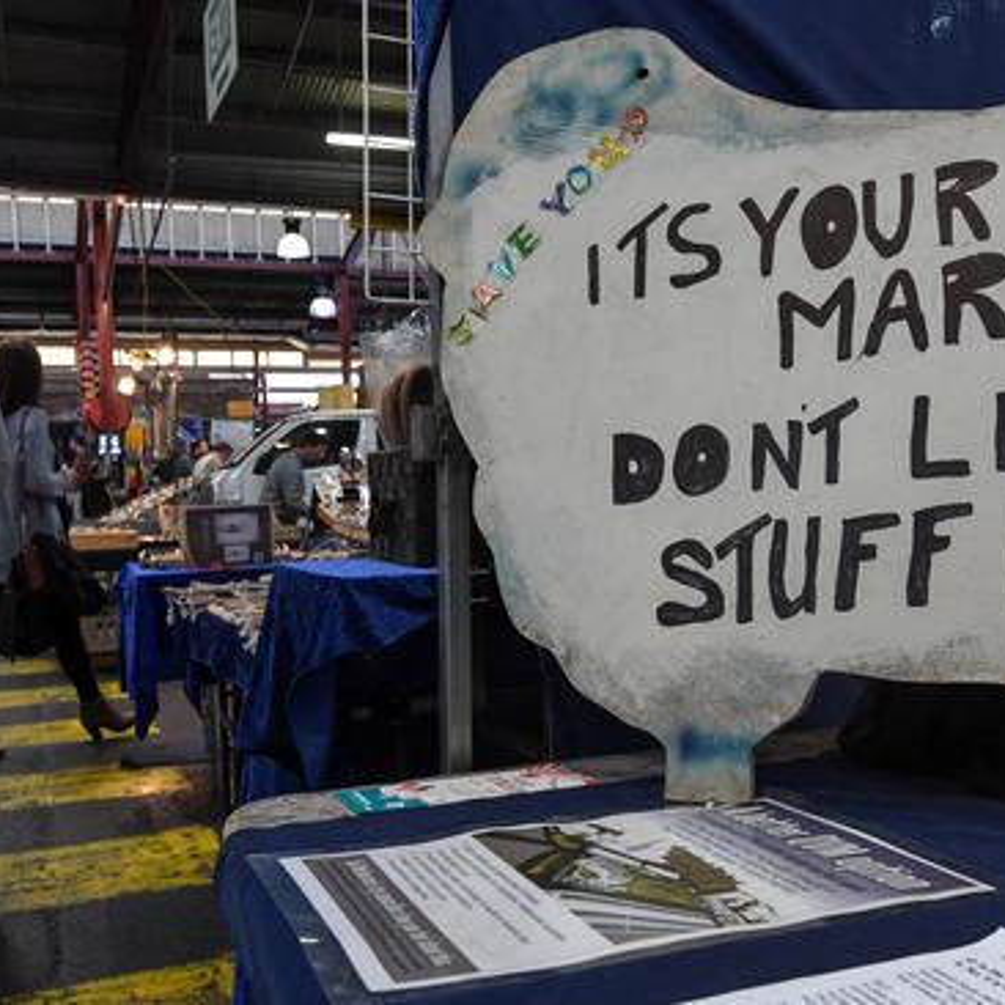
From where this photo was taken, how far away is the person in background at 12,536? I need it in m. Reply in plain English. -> 4.94 m from the camera.
